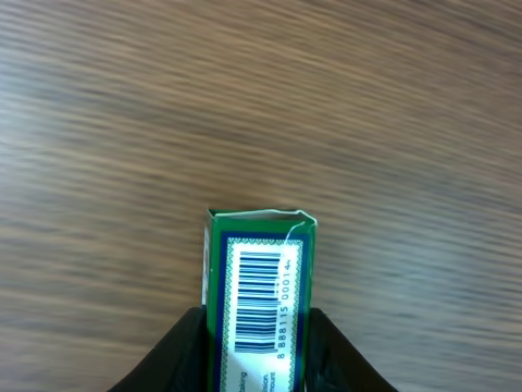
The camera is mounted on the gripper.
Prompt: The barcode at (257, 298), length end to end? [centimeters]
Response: 2.4 cm end to end.

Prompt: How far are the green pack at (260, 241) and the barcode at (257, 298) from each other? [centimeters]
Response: Just about 1.4 cm.

